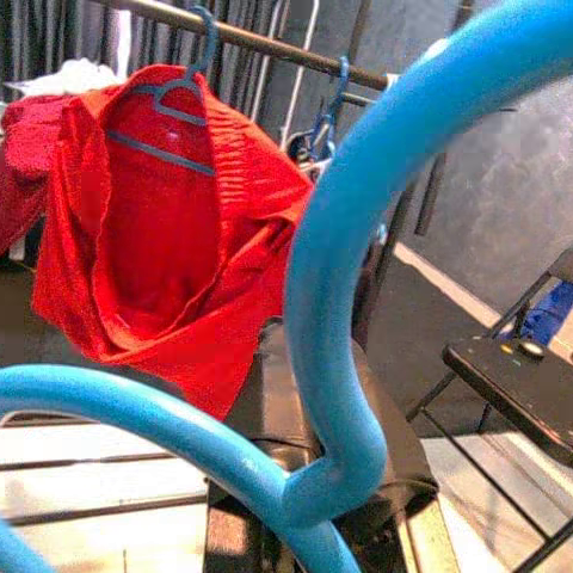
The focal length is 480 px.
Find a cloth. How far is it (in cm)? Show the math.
Pixel: (164, 256)
Endpoints: (102, 362), (222, 104)
Apparent size = sqrt((222 - 102)^2 + (362 - 104)^2) = 285 px
Actual size ≈ 34.4 cm
Distance from the camera = focal length * actual size / apparent size = 480 * 34.4 / 285 = 57.9 cm
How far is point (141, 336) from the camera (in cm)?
61.5
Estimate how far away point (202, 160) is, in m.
0.54
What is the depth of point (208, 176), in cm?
54.1
